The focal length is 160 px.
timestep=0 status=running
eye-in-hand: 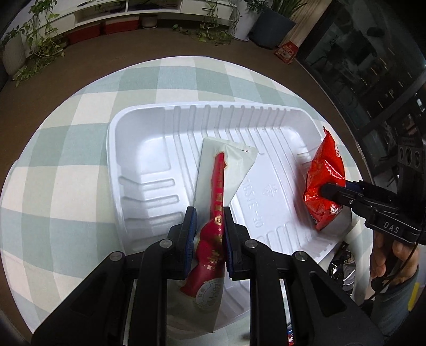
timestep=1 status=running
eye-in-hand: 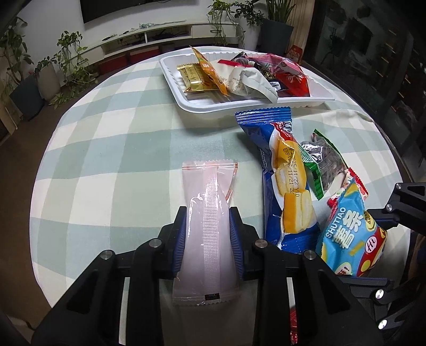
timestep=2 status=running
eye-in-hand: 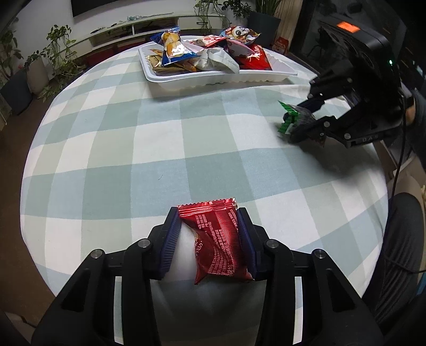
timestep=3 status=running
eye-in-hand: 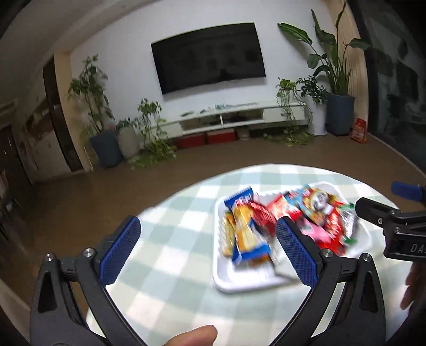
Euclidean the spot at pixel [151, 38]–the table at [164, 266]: 2393 mm.
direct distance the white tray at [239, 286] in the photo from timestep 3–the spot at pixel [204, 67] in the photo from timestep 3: 1984 mm.
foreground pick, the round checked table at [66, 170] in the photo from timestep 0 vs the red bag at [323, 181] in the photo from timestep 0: The round checked table.
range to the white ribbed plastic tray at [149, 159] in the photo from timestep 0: 154 mm.
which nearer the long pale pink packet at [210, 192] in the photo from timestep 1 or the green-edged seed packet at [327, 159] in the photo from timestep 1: The long pale pink packet.
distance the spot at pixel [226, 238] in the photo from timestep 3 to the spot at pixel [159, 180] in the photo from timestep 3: 1383 mm.
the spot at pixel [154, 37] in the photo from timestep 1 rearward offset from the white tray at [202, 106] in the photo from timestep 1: 1204 mm.
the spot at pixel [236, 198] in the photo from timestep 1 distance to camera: 139 mm.
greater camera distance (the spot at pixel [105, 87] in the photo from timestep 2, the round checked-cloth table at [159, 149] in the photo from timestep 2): The spot at pixel [105, 87] in the photo from timestep 2.
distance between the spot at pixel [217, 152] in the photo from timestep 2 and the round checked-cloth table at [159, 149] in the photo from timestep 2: 64 mm.
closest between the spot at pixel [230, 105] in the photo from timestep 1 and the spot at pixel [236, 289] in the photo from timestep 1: The spot at pixel [236, 289] in the photo from timestep 1.
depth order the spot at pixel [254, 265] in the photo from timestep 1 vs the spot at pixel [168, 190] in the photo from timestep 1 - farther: The spot at pixel [168, 190] in the photo from timestep 1.
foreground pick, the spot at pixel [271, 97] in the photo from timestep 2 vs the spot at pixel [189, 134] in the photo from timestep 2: The spot at pixel [189, 134] in the photo from timestep 2.
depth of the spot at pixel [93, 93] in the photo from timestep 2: 230 mm.
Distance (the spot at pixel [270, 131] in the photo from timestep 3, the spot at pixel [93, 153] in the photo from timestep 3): 2776 mm.
